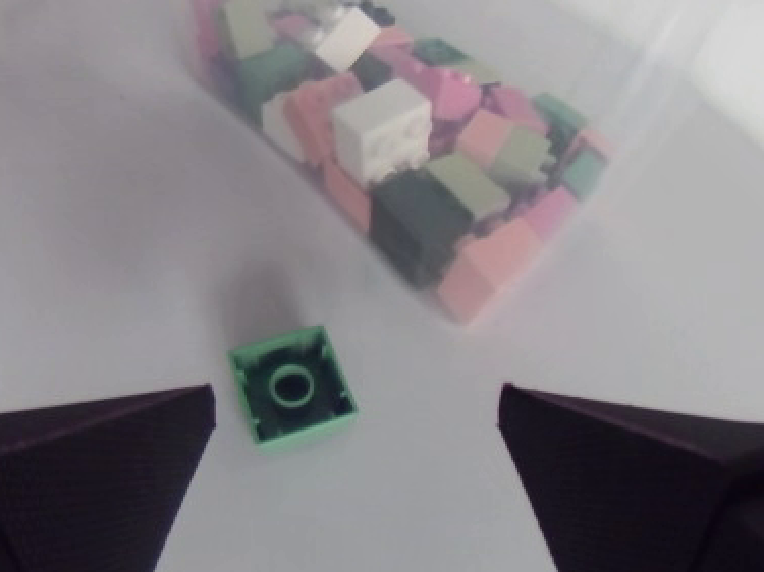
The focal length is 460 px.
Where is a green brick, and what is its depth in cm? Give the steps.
Pixel: (292, 389)
Edges: (242, 402), (341, 371)
Size in pixels = √((341 - 242)² + (402 - 371)²) = 104 px
Physical size ≈ 3.2 cm
Distance = focal length · physical size / size in pixels = 460 · 3.2 / 104 = 14.2 cm
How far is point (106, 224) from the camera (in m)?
0.19
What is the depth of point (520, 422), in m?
0.09
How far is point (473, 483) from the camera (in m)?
0.14
